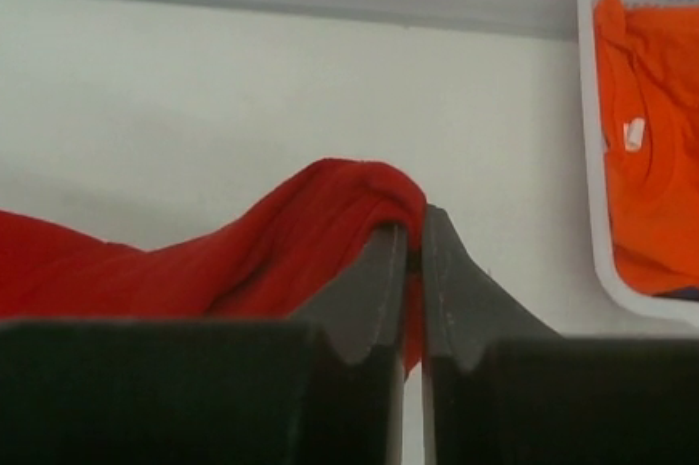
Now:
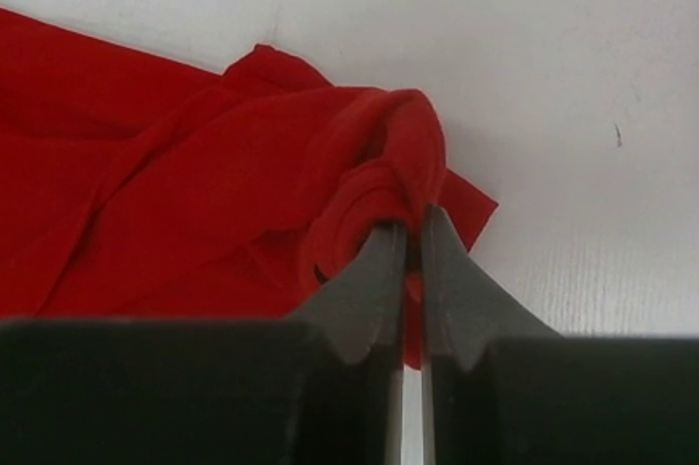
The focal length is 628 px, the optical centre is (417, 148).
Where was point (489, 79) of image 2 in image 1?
hidden
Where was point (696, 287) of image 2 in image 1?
hidden
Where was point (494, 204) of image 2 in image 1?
hidden
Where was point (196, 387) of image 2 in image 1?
on the gripper
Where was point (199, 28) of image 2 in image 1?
[206, 206]
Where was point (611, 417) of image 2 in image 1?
on the gripper
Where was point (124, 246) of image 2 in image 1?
hidden
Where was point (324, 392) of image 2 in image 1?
on the gripper
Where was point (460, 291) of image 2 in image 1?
on the gripper
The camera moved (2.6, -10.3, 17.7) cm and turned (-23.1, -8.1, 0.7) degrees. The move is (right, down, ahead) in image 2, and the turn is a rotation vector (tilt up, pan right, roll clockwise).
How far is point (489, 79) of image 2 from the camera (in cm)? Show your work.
Match in image 1: hidden, so can't triangulate
Depth by eye ≈ 36.8 cm
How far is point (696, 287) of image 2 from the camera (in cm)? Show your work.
Match in image 1: hidden, so can't triangulate
Depth by eye ≈ 33.3 cm
